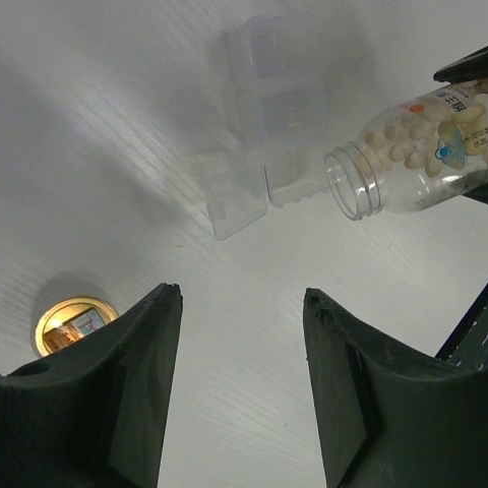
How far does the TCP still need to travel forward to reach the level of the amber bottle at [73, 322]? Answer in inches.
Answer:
0.3 inches.
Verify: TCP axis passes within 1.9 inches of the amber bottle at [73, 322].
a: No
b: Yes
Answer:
a
